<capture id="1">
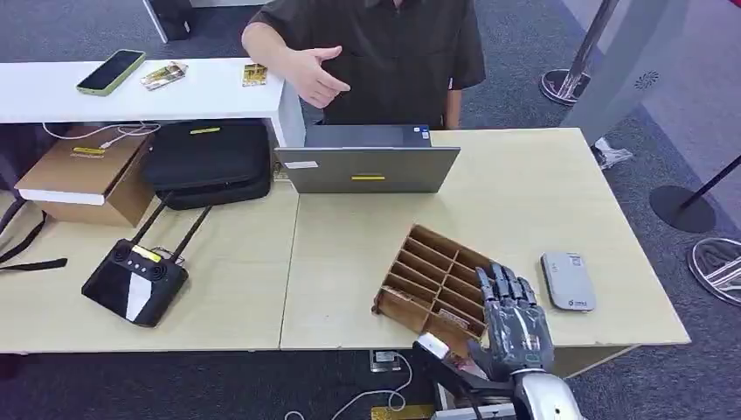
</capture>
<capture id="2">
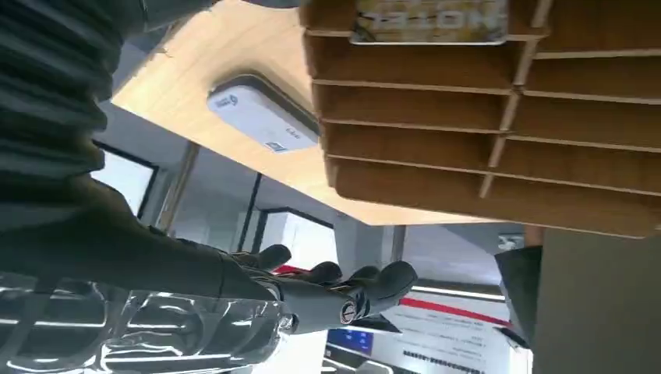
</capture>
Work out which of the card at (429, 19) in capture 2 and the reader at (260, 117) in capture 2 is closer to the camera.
the card

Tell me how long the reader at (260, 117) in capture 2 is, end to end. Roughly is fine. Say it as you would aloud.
one hundred twenty-eight millimetres

